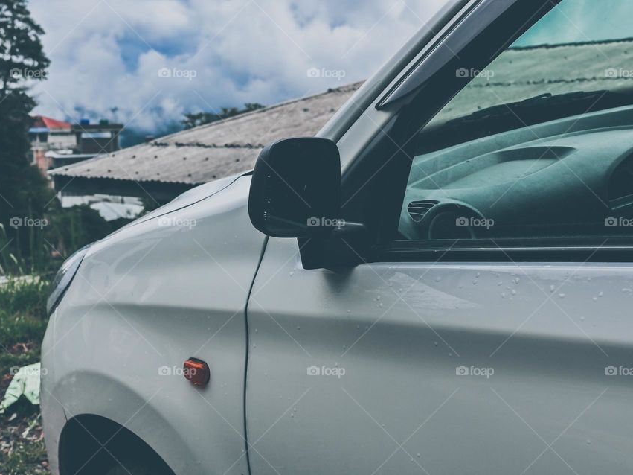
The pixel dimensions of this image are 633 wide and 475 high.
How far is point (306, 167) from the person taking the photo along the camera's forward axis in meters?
1.43

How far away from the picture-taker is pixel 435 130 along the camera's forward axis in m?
1.54

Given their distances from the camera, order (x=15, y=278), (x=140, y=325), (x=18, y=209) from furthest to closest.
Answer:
(x=18, y=209) → (x=15, y=278) → (x=140, y=325)

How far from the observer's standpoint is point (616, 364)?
3.77 feet

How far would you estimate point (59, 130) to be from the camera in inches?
2791

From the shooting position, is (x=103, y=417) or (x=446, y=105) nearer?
(x=446, y=105)

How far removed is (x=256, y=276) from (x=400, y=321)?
0.42 m

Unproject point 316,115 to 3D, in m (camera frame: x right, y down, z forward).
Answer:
(0.00, -1.69, 9.59)

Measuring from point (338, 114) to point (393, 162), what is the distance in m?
0.20

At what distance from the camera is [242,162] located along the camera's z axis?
26.9ft

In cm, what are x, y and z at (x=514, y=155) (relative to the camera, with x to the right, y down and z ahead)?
(42, -18, 148)

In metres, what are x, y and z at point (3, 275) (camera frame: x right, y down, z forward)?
(-3.66, 0.45, 8.10)

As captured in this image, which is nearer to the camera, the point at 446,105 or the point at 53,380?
the point at 446,105

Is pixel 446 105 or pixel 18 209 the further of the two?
pixel 18 209

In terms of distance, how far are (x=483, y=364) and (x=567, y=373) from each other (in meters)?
0.15

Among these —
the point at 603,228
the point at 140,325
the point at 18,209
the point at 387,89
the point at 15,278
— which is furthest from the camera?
the point at 18,209

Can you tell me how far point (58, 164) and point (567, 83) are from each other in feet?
173

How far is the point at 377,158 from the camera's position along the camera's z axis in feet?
5.07

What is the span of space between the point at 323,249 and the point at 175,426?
63cm

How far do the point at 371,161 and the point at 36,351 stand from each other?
17.3 feet

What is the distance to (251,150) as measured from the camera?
29.4ft

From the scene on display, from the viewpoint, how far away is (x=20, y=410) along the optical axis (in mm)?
4915

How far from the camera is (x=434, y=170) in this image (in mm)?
1573
